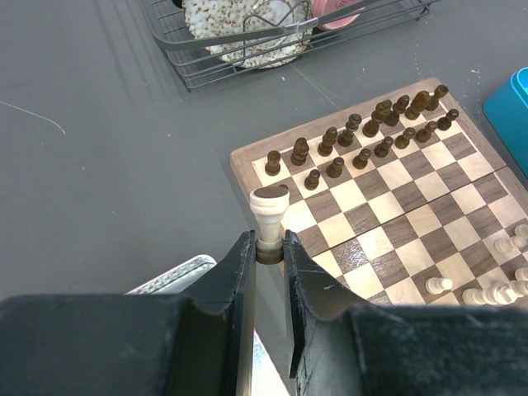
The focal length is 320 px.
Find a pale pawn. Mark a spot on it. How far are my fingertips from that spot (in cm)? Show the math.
Where the fingertips would meet: pixel (270, 240), depth ≈ 14.9 cm
Pale pawn: pixel (435, 285), depth ≈ 30.7 cm
Forward = object depth − fingertip depth = 30.7 − 14.9 = 15.8 cm
Right of the fingertips ≈ 15.9 cm
Down from the fingertips ≈ 6.4 cm
Straight-line distance = √(forward² + right² + down²) = √(15.8² + 15.9² + 6.4²) = 23.3 cm
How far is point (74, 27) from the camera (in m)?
0.45
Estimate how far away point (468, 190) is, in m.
0.36
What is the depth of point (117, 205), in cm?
35.8
